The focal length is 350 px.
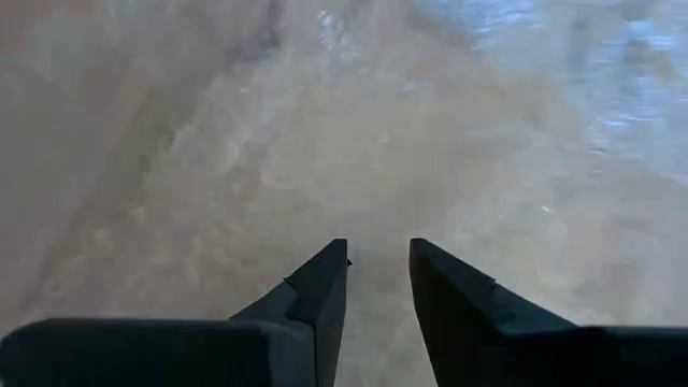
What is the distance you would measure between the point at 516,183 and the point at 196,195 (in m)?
0.125

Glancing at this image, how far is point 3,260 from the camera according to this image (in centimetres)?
10.2

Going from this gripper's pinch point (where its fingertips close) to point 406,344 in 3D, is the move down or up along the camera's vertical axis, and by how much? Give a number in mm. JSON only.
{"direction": "down", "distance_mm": 30}

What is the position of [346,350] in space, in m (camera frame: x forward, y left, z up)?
(0.111, 0.000, -0.050)

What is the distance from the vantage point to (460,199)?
0.137 m

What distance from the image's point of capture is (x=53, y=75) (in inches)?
4.86

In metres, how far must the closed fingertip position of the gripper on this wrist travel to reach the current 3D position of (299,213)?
0.033

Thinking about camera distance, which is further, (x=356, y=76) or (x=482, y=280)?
(x=356, y=76)

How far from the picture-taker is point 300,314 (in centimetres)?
6.1

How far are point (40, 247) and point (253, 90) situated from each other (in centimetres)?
8.6

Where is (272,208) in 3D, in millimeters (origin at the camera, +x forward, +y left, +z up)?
(122, 26, -4)

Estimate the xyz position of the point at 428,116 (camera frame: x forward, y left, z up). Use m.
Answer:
(0.148, -0.035, 0.034)

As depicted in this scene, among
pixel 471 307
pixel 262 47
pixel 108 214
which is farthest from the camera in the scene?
pixel 262 47

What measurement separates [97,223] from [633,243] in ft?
0.672

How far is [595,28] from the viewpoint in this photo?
0.621 feet

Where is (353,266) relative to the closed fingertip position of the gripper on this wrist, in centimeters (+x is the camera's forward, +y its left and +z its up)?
(1.1, 0.8, -0.5)

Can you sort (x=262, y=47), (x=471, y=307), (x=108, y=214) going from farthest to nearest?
(x=262, y=47)
(x=108, y=214)
(x=471, y=307)

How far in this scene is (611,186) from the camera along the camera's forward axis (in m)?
0.154

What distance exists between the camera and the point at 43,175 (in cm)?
11.1

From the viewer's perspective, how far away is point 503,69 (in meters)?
0.166

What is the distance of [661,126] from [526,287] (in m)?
0.122

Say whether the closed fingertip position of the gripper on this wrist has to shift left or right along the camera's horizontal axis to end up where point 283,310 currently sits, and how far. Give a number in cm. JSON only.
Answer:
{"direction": "left", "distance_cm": 2.2}

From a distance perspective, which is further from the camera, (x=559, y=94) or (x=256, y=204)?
(x=559, y=94)

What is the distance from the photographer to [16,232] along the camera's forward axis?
104mm

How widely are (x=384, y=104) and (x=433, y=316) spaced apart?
3.61 inches

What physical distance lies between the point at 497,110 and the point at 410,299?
94 millimetres

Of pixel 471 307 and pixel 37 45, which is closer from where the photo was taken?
pixel 471 307
